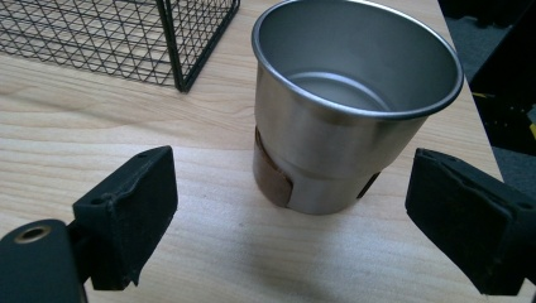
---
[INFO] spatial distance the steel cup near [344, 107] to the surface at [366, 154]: 2.6 centimeters.
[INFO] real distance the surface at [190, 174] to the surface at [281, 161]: 6.3 centimeters.
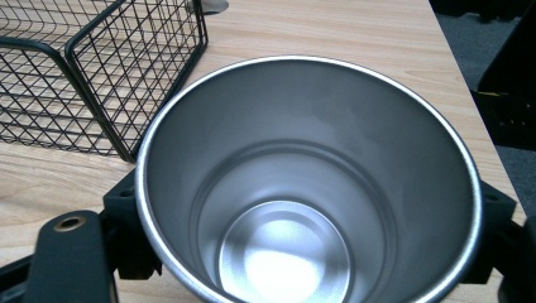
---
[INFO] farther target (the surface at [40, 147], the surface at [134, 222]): The surface at [40, 147].
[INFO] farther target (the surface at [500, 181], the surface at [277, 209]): The surface at [500, 181].
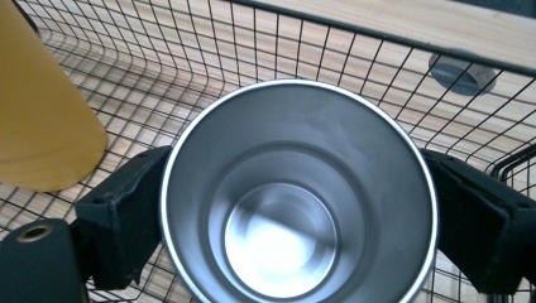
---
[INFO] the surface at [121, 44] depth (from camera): 22.8 centimeters.
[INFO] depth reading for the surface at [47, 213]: 16.4 centimeters.
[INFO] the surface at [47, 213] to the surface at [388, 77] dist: 24.9 centimeters.
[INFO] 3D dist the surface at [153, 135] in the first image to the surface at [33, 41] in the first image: 14.9 centimeters.
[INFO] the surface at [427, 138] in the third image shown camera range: 18.6 centimeters.
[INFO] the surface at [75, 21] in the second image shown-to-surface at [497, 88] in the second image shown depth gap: 74.3 centimeters.
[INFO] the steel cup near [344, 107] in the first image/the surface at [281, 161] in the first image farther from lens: The surface at [281, 161] in the first image.
